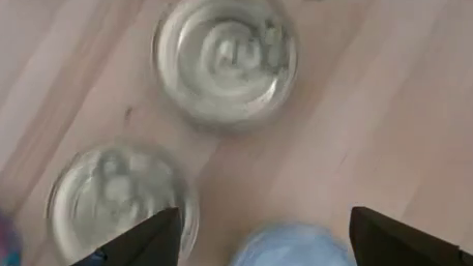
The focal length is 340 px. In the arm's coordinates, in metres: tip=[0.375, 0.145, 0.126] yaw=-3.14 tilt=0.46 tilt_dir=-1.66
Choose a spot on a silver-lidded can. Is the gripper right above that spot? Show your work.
Silver-lidded can: pixel (224, 55)
Where the gripper would land: (235, 217)
Offset right in the image ≈ -0.010 m
Offset up in the image ≈ 0.096 m
Image right, in the arm's axes = (cos(yaw), sin(yaw)) = (cos(-3.14), sin(-3.14)) = (-1.000, -0.002)
Image up, in the arm's axes = (-sin(yaw), cos(yaw)) = (0.002, -1.000)
Move = offset right × image right + offset up × image up = -0.010 × (-1.000, -0.002) + 0.096 × (0.002, -1.000) = (0.010, -0.096) m
New position = tip + move = (0.375, 0.145) + (0.010, -0.096) = (0.385, 0.049) m
Distance to move = √(0.010² + (-0.096)²) = 0.097 m
Lined up (within 0.02 m)? 0.097 ≥ 0.02, so no
